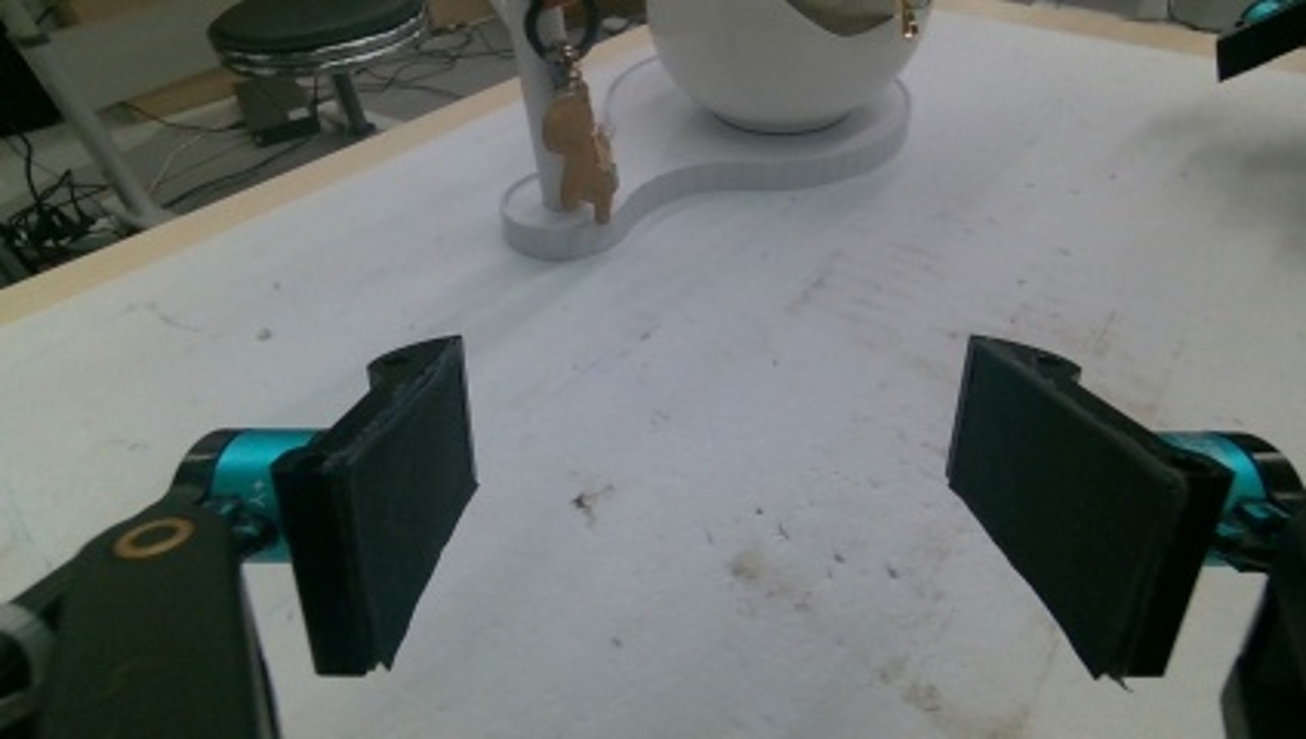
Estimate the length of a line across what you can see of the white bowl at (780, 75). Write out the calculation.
Actual size ≈ 11.0 cm
Opposite edges: (666, 66), (904, 66)
Apparent size = 904 − 666 = 238 px
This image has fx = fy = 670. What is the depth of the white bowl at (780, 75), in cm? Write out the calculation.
Distance = focal length × actual size / apparent size = 670 × 11.0 / 238 = 31.0 cm
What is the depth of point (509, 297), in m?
0.269
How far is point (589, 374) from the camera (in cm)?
23.6
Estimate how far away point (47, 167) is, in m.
1.673
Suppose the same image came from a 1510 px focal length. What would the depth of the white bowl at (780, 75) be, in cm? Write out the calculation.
Distance = focal length × actual size / apparent size = 1510 × 11.0 / 238 = 69.8 cm
